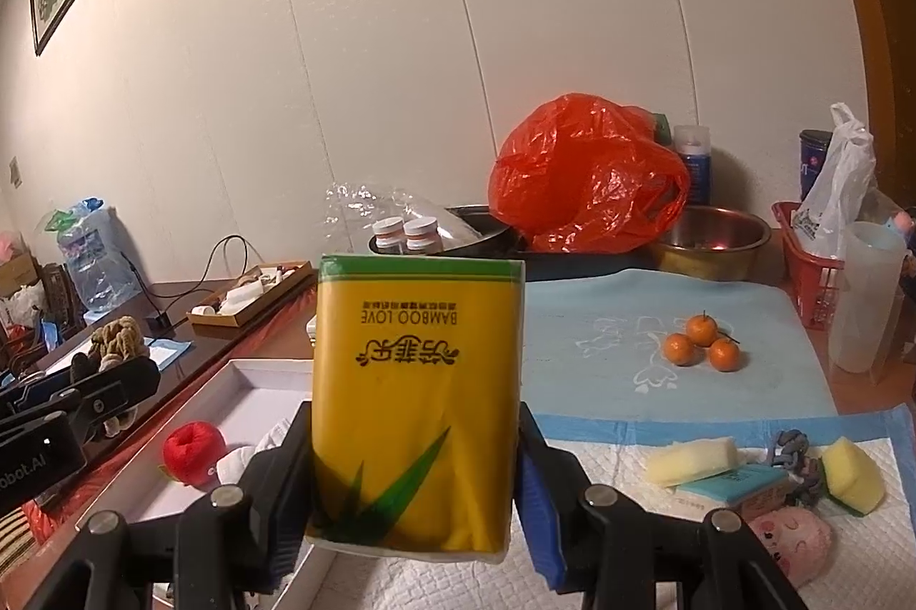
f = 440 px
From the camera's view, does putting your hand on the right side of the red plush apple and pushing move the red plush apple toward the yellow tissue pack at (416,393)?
no

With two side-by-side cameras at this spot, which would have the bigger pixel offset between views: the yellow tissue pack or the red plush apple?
the yellow tissue pack

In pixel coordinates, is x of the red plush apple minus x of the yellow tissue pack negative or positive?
negative

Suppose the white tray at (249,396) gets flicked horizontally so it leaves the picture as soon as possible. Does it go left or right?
left

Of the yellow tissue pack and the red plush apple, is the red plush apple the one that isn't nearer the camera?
yes

